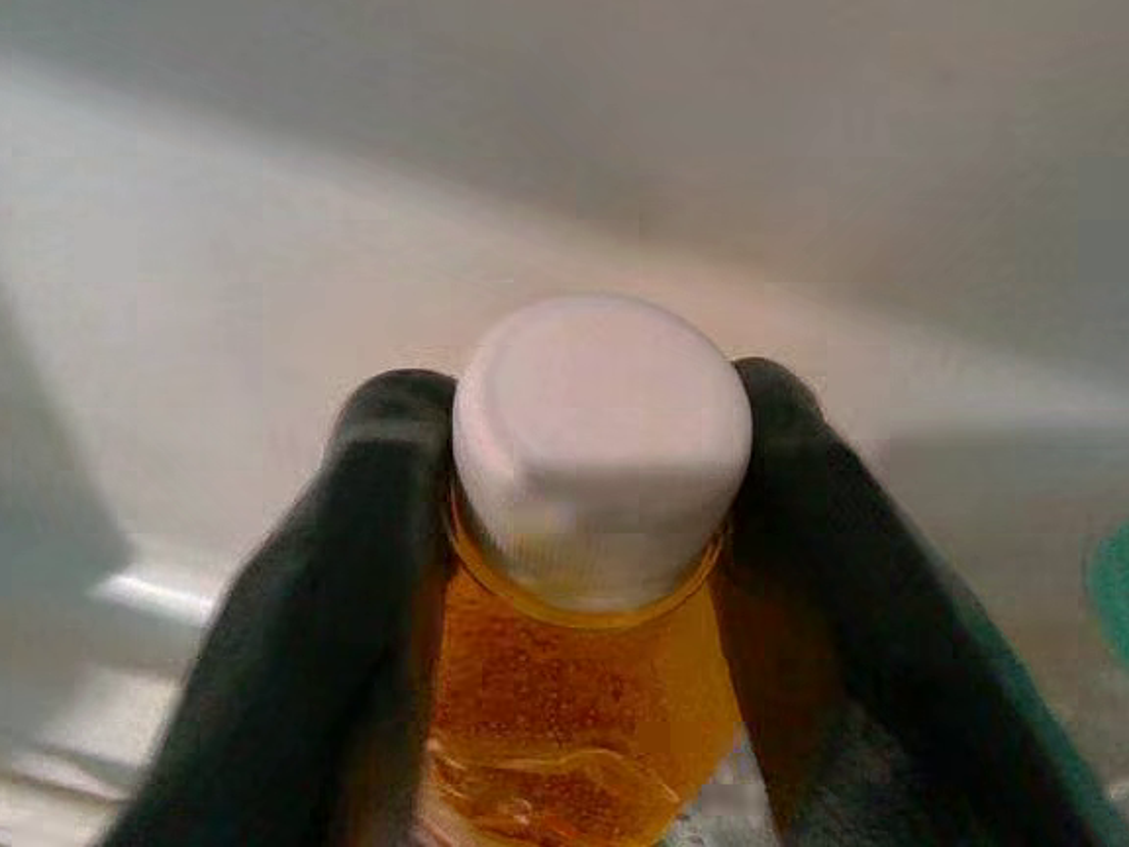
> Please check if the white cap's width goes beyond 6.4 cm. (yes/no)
no
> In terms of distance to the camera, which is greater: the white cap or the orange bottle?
the orange bottle
